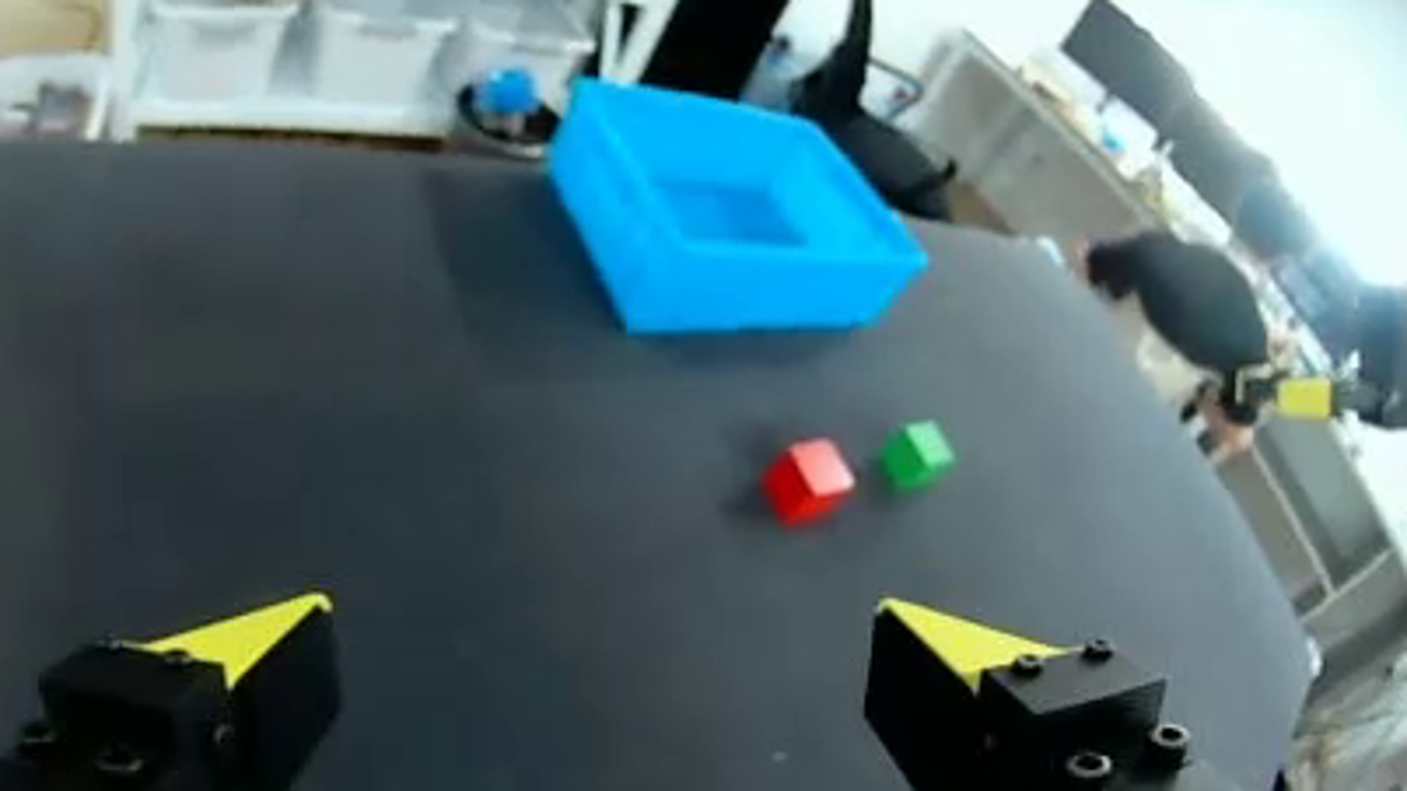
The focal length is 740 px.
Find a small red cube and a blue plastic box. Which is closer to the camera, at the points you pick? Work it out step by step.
Small red cube: at (806, 481), depth ≈ 35.7 cm
Blue plastic box: at (722, 215), depth ≈ 55.6 cm
Depths: 35.7 < 55.6
Closer to the camera: small red cube
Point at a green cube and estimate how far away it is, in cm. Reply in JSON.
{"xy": [915, 460], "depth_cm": 41.0}
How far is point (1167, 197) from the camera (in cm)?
211.9
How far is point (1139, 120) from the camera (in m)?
2.381
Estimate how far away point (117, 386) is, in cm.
26.1
